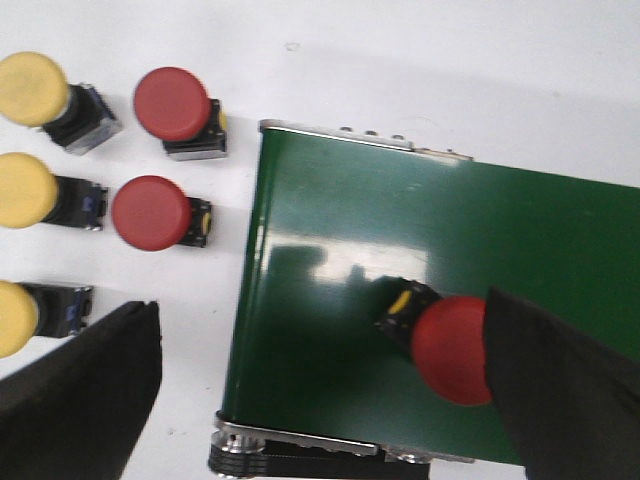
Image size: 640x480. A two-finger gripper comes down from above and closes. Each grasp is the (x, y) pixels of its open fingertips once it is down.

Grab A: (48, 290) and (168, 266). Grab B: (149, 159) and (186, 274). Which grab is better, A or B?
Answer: B

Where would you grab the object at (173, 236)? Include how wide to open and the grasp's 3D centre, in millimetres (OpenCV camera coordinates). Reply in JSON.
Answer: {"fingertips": [[149, 270], [181, 166]], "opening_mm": 60, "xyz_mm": [-86, 0, 272]}

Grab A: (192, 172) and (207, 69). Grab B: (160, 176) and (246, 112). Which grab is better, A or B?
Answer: A

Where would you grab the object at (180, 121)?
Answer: [[140, 152], [225, 87]]

